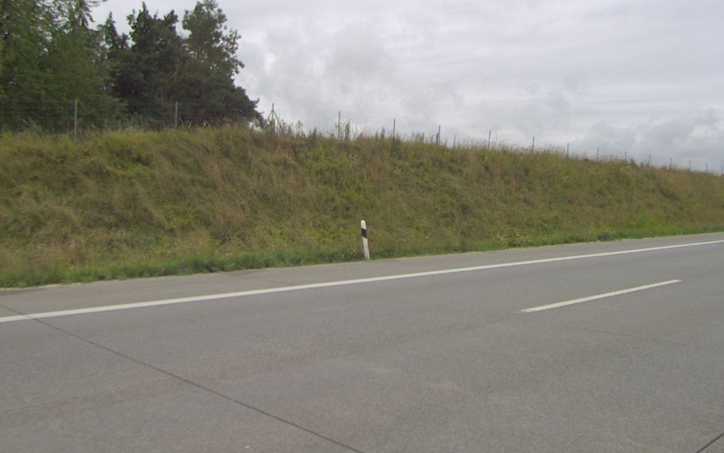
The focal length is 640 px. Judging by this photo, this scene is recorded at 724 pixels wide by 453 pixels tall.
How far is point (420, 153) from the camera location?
105ft

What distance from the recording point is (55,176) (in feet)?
58.0

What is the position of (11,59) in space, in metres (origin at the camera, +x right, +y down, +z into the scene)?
(-14.60, -6.70, 25.10)

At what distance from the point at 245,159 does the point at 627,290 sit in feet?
49.8

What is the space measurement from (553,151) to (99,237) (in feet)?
108

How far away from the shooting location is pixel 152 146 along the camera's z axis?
20906mm

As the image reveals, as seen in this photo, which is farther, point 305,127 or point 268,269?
point 305,127

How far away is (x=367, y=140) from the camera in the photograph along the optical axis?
97.8ft

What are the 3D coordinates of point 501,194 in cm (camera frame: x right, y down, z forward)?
(683, -156, 3298)

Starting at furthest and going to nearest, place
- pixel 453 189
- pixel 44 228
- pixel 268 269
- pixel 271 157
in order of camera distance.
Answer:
1. pixel 453 189
2. pixel 271 157
3. pixel 44 228
4. pixel 268 269

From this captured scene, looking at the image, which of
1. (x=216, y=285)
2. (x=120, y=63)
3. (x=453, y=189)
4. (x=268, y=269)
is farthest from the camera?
(x=120, y=63)

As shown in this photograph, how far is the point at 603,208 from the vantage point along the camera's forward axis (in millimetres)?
40012

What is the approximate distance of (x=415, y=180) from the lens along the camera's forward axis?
29134mm

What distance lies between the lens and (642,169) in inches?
2076

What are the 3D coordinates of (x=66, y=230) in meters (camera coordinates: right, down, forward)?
(-7.74, 0.10, 16.09)

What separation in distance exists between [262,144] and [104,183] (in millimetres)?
7757

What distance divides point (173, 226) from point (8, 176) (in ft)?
15.5

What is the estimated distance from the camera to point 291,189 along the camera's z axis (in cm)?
2314

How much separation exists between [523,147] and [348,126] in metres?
15.2

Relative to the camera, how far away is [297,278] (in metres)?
12.5

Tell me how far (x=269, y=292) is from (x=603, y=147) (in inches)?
1738

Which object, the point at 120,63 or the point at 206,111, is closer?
the point at 120,63
